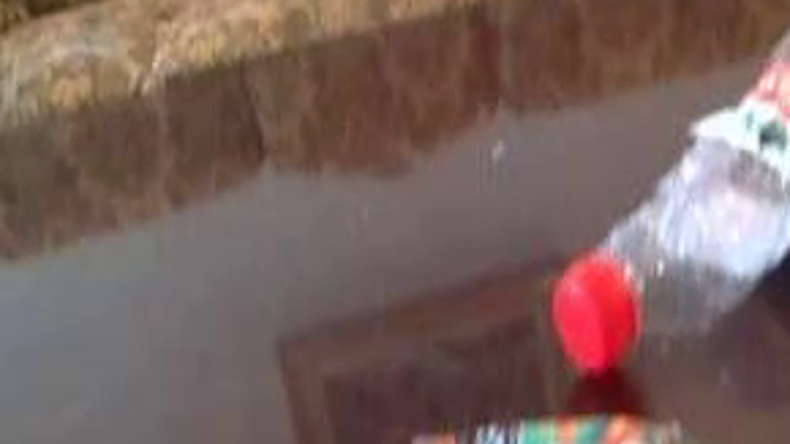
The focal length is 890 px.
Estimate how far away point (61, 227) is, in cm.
60.4
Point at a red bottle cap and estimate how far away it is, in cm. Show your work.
Location: (595, 309)
Opposite edges: (554, 314), (638, 314)
Size in pixels = 638 - 554 = 84 px
Actual size ~ 3.3 cm
Distance = focal length * actual size / size in pixels = 890 * 3.3 / 84 = 35.0 cm
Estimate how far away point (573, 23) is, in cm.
77.8
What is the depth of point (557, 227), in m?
0.452
